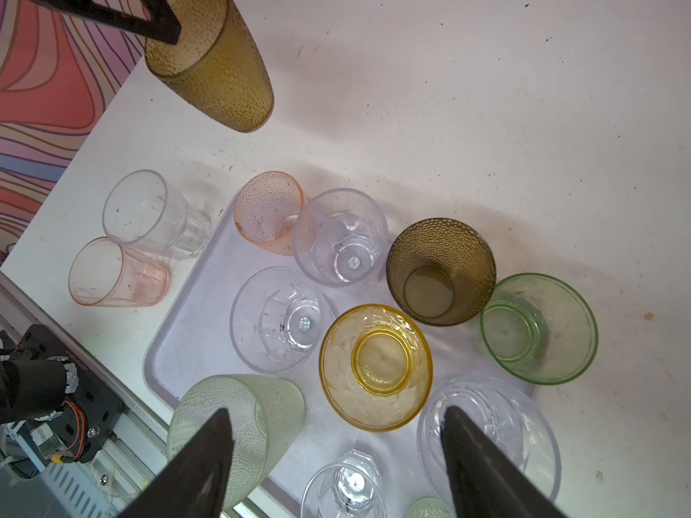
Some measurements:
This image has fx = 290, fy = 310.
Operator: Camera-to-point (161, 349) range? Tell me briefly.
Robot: Maybe 0.350 meters.
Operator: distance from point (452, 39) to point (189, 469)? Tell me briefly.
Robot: Looks like 0.490 meters.
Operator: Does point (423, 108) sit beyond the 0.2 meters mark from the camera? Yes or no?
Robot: yes
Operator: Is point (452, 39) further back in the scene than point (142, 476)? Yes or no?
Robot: yes
